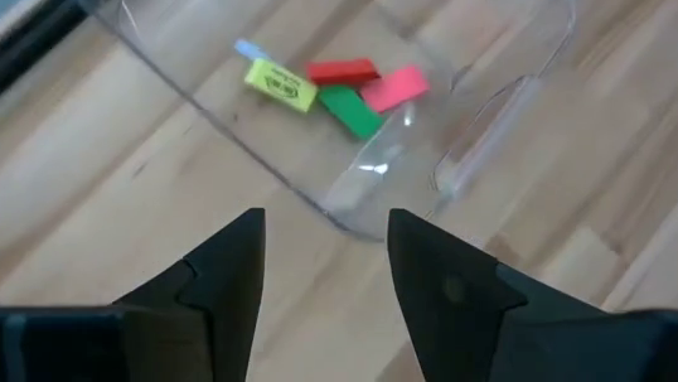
Operator: How deep is the yellow-green eraser near [270, 78] relative to the fingertips, in the gripper's pointing direction? (in centimetres)
Robot: About 19.7 centimeters
Operator: In order to align with the yellow-green eraser near [270, 78], should the arm translate left or right?
Robot: Left
Operator: How far is the yellow-green eraser near [270, 78] from the tool's pointing line, up or down, in the wrist camera image? (in centimetres)
Robot: Up: 0.9 centimeters
